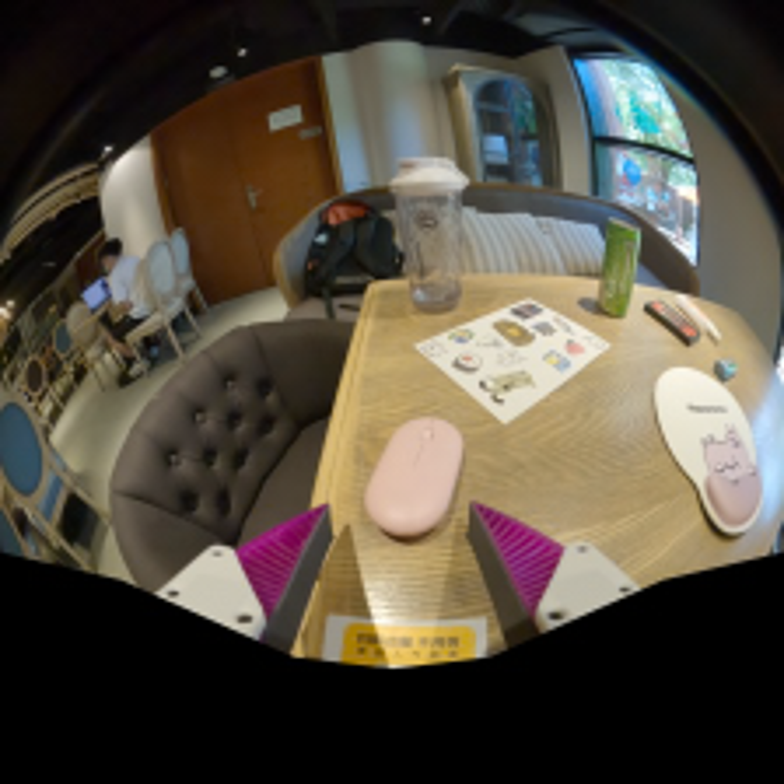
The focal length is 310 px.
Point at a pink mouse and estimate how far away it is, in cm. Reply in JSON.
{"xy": [411, 491], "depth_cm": 20.8}
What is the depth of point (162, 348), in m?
2.325
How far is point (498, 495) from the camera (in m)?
0.212
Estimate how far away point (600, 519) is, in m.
0.175
